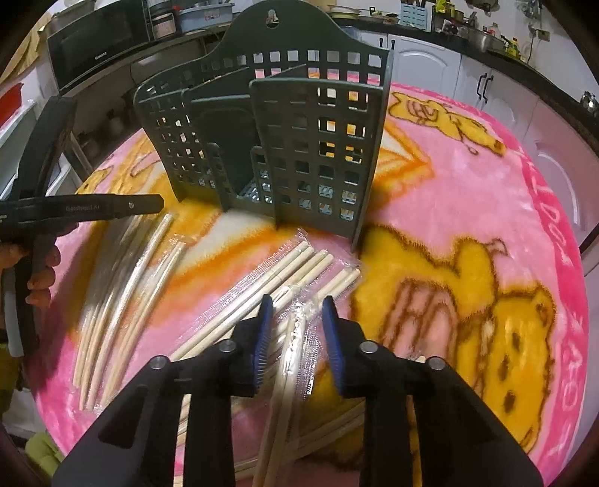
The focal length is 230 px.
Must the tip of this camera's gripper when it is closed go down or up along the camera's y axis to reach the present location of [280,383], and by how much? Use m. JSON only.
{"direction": "down", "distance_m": 0.037}

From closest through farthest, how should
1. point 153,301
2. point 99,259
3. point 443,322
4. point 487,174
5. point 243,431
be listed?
point 243,431 < point 443,322 < point 153,301 < point 99,259 < point 487,174

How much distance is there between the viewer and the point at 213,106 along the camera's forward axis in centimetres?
10.8

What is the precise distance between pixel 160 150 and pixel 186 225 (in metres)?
0.071

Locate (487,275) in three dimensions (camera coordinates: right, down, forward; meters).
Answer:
(0.147, 0.023, 0.131)

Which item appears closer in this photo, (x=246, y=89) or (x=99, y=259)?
(x=246, y=89)

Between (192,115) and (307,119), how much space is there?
75mm

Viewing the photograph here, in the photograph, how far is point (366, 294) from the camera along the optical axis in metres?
0.138

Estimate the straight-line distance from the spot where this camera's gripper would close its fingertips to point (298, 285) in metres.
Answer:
0.017

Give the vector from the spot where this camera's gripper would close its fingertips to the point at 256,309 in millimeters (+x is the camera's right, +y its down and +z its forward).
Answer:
(-26, 2, 5)

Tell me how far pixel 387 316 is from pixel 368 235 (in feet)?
0.198

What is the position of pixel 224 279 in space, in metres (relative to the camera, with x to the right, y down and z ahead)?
(-0.050, 0.023, 0.151)

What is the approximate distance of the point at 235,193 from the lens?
0.556ft

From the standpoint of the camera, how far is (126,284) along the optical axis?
0.497 feet

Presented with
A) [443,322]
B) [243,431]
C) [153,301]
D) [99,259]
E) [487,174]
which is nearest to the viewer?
[243,431]

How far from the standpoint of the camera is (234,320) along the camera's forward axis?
131 millimetres

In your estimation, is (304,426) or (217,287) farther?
(217,287)

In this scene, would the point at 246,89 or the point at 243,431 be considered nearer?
the point at 243,431

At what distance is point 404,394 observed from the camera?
2.01 inches

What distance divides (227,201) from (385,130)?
0.215 meters

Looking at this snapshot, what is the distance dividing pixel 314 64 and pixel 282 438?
235 mm

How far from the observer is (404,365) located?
0.065m

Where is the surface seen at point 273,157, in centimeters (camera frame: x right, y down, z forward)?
(-1.4, -5.1, 12.6)

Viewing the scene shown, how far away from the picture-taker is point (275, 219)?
6.50 inches

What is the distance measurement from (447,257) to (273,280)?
12.7cm

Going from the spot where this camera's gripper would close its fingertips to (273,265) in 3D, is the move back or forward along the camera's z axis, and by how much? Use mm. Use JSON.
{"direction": "forward", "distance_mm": 24}

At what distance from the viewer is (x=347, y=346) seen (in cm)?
7.8
